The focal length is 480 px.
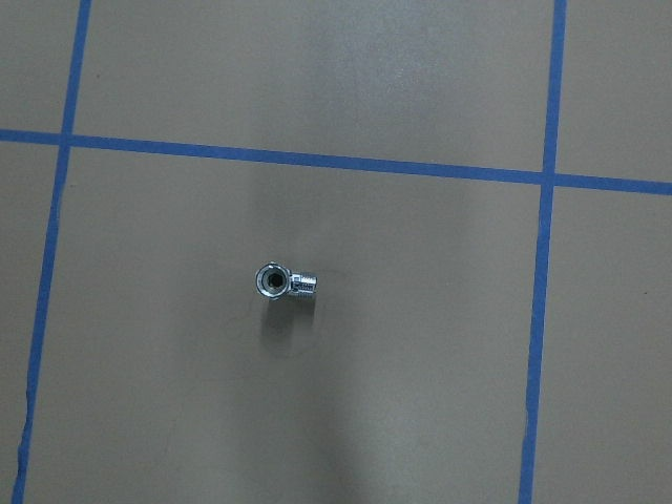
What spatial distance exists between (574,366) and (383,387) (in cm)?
15.1

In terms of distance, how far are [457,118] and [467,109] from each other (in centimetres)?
1.1

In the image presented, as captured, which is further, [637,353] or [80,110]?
[80,110]

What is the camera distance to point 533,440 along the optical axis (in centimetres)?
37.8

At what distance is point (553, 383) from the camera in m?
0.380

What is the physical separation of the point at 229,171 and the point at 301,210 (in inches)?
2.71

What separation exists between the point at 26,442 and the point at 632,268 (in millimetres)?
508

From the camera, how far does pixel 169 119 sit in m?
0.407

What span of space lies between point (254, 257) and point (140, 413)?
156 millimetres

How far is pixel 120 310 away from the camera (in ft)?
1.307

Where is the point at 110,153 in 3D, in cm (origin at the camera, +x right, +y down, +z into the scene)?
(-19.0, -8.1, 40.8)

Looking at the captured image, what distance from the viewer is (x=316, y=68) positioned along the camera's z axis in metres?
0.405

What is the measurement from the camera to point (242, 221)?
0.399 m

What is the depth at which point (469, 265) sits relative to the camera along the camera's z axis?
38.9cm

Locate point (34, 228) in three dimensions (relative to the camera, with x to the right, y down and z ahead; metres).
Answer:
(-0.254, -0.018, 0.406)

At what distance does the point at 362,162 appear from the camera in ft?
1.306

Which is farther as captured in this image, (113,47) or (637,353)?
(113,47)

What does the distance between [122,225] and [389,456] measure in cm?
28.7

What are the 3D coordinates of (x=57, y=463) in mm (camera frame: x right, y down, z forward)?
(-227, 173, 392)

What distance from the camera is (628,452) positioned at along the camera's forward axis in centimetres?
37.4
